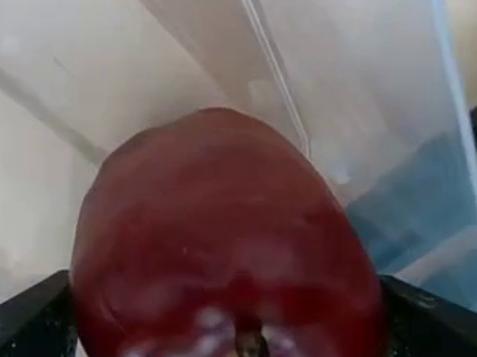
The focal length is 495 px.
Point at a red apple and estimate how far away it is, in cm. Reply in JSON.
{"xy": [213, 268], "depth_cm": 7.9}
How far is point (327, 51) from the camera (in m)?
0.137
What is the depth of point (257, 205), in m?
0.085
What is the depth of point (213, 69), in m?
0.135
